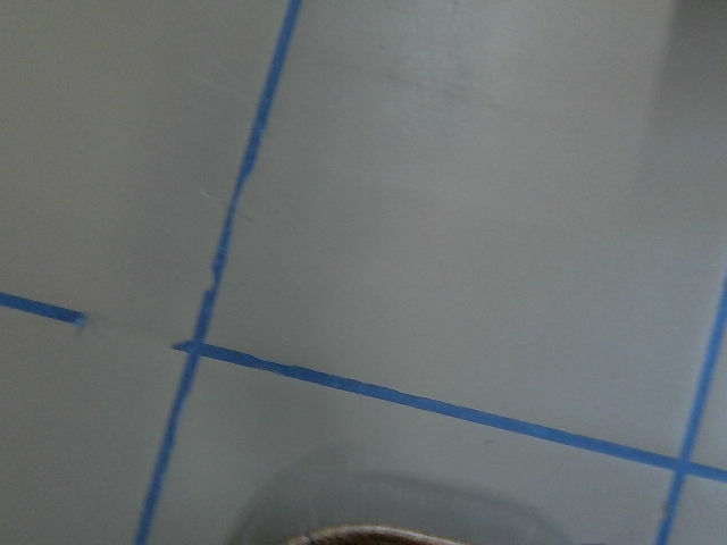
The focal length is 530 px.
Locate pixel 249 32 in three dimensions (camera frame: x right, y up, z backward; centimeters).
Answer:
(-9.1, 18.8, -41.3)

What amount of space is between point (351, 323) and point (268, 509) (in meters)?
0.159

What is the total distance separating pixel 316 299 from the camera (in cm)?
41.3

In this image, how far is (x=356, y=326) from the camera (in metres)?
0.414

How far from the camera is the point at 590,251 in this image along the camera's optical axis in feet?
1.382

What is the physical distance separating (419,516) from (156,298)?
0.881 ft

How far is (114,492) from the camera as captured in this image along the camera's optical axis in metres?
0.406

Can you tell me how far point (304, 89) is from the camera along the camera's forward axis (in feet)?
1.360

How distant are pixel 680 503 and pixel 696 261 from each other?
0.643 feet

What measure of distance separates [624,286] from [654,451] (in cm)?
13.5

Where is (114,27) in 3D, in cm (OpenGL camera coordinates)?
(-19.6, 19.0, -41.0)

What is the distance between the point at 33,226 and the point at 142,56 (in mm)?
157

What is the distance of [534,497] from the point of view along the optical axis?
0.418 meters

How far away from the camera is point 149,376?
0.408m

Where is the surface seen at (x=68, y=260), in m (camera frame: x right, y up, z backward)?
(-0.230, 0.008, -0.407)

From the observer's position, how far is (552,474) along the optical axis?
419 mm

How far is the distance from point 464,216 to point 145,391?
0.284 meters

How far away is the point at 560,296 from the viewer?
1.378 feet
